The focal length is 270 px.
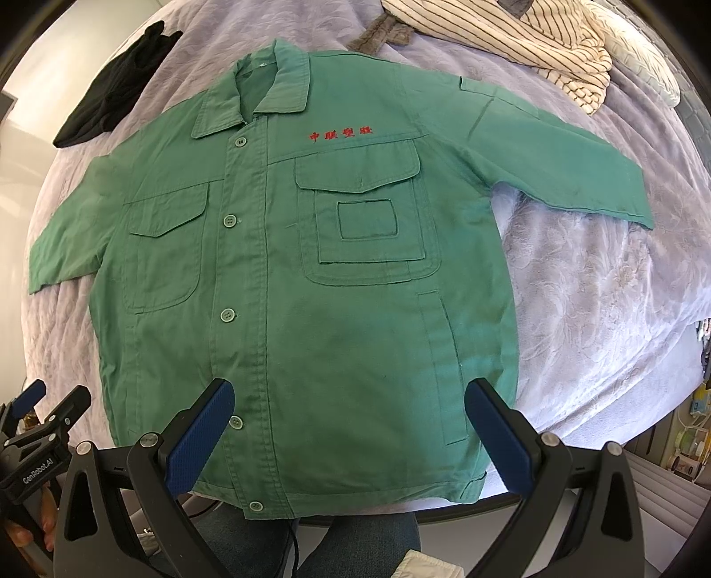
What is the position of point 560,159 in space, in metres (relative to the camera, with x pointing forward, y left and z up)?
(0.242, -0.274, 0.187)

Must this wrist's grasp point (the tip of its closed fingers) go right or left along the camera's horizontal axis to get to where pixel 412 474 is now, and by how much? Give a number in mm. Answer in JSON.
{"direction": "right", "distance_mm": 54}

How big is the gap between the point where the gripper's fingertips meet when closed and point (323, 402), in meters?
0.098

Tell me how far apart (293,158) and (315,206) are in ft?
0.203

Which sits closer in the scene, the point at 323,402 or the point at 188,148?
the point at 323,402

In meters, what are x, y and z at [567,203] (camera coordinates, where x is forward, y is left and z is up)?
(0.236, -0.260, 0.119)

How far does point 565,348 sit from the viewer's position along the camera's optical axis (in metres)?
0.225

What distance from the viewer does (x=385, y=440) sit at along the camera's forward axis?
0.209 meters

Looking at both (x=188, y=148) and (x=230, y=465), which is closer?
(x=230, y=465)

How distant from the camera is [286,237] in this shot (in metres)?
0.258

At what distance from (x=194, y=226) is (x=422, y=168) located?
10.14 inches

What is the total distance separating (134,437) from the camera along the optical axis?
220 mm

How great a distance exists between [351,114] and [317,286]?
20.4 cm

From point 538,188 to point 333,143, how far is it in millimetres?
240

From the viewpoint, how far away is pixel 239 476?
8.28 inches

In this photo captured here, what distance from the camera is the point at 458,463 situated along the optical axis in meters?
0.205

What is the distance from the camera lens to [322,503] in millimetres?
207

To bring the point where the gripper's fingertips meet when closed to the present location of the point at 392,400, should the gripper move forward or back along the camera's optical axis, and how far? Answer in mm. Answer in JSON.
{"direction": "forward", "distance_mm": 86}

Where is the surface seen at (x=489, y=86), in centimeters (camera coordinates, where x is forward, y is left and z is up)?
(25.9, -19.7, 30.8)

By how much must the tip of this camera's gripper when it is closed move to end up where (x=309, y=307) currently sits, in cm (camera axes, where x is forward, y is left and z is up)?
(10.5, 3.7, 3.3)

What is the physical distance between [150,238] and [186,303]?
0.118 meters

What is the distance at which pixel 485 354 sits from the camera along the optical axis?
8.72 inches

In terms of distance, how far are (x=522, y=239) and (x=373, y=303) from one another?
0.180 m

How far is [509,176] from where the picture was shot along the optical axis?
0.818 feet
